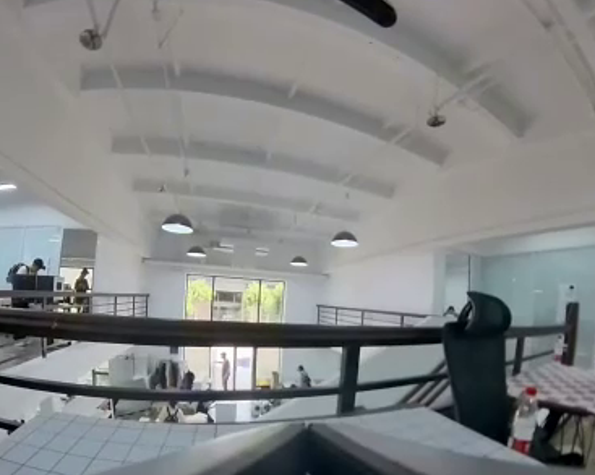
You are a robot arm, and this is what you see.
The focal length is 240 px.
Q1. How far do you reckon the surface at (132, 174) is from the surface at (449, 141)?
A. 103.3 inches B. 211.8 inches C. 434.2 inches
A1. B

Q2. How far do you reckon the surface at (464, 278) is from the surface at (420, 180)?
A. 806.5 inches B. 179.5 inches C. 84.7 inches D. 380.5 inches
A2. C

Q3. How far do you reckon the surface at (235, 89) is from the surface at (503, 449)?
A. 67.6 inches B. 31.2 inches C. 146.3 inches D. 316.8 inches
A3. C

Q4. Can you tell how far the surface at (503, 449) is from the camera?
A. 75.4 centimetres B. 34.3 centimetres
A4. B

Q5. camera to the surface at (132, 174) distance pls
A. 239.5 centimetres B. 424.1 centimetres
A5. B

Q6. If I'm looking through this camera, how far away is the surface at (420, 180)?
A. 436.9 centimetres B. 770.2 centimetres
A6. A

